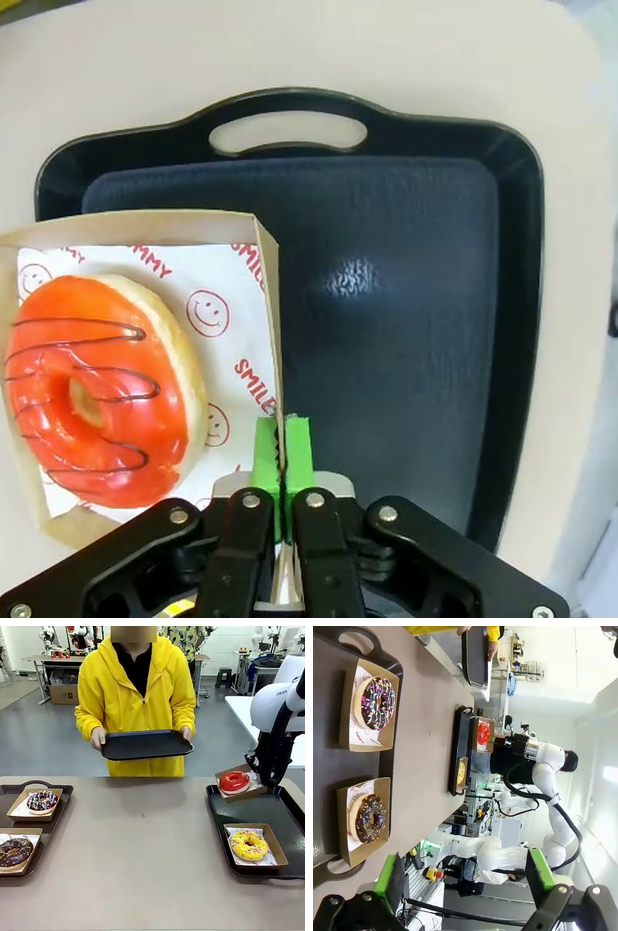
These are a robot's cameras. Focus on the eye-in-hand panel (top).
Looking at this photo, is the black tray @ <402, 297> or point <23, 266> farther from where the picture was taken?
The black tray @ <402, 297>
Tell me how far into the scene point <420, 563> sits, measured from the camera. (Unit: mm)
About 84 mm
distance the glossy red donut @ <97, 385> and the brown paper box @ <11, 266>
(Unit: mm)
About 69 mm
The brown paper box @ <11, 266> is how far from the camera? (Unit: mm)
About 158 mm
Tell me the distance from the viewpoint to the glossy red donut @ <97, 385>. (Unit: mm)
About 136 mm
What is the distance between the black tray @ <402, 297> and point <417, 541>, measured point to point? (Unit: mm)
About 195 mm
